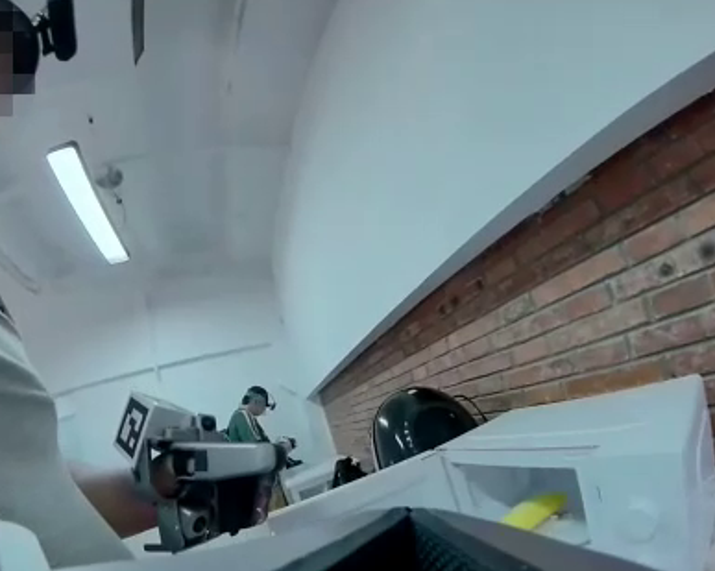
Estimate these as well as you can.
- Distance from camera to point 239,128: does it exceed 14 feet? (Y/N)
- N
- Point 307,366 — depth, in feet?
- Roughly 7.5 feet.
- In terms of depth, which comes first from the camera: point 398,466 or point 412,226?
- It's point 398,466.
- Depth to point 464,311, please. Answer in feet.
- 2.6 feet or so.
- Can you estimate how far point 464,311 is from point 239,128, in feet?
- Straight line: 6.3 feet.
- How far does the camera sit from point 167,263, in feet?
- That's 9.2 feet.
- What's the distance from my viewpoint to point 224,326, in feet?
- Roughly 9.4 feet.
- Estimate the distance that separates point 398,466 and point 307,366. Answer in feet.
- approx 6.3 feet
